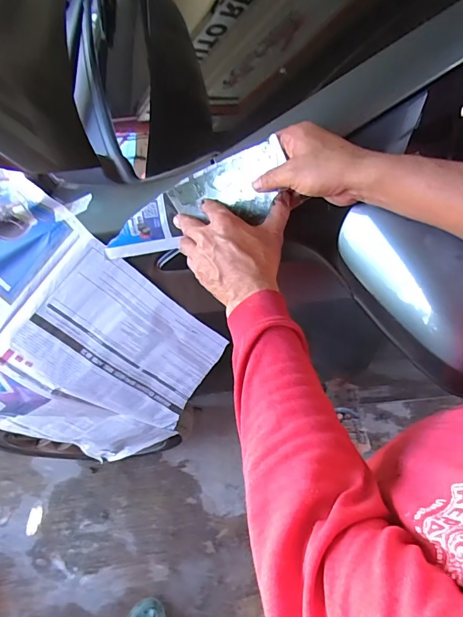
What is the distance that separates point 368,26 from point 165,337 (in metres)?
0.80

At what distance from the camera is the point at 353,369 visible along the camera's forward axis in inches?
34.67

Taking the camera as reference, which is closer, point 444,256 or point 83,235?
point 444,256

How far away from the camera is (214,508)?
1250 millimetres

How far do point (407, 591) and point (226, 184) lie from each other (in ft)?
1.42

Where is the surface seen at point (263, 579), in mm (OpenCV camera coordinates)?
(20, 173, 262)

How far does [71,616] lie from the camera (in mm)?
1114

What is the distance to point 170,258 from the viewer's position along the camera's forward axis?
1.895ft

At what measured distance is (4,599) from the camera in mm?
1118

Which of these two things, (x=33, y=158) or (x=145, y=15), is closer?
(x=33, y=158)

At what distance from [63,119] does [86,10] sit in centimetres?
38.1

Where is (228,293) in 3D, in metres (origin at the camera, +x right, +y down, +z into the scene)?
(-0.003, -0.016, 0.438)

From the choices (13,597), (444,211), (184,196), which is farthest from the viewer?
(13,597)

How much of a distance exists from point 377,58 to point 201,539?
48.86 inches

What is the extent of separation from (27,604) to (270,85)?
4.766ft

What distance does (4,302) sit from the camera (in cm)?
60.6

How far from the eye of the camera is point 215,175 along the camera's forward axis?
1.683 ft

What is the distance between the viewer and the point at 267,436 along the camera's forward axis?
33.6 centimetres

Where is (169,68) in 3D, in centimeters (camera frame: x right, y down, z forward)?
(-19.5, -75.7, 130.2)

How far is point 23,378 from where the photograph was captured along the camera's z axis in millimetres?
675

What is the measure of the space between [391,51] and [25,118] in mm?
485

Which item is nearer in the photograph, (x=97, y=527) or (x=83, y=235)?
(x=83, y=235)

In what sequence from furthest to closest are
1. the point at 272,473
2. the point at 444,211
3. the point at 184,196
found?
the point at 184,196 → the point at 444,211 → the point at 272,473
